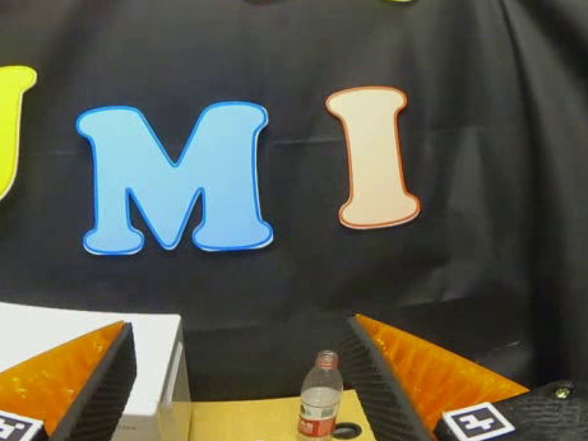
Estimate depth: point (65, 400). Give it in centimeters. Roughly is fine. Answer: 9
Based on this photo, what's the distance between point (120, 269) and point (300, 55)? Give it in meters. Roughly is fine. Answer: 0.58
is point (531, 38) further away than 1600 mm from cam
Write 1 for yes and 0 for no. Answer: 0
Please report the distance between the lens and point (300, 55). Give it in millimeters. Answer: 734
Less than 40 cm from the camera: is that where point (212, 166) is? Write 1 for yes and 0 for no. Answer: 0
